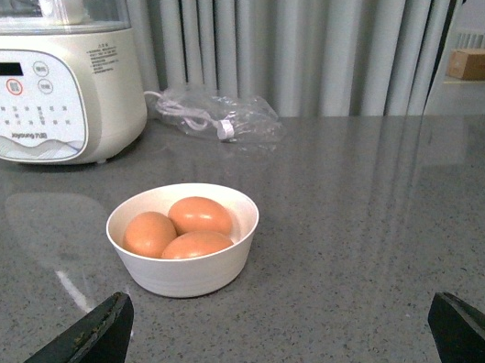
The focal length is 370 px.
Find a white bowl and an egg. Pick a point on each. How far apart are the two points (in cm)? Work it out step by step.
White bowl: at (195, 276), depth: about 25.5 cm
Egg: at (150, 232), depth: about 28.1 cm
Offset across the image: about 4.8 cm
Depth offset = 28.1 - 25.5 = 2.6 cm
Distance = sqrt(offset across the image^2 + depth offset^2) = sqrt(4.8^2 + 2.6^2) = 5.5 cm
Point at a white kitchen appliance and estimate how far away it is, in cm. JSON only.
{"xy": [47, 73], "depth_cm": 41.0}
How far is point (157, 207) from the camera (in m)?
0.325
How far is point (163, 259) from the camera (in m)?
0.243
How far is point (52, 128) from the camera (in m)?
0.443
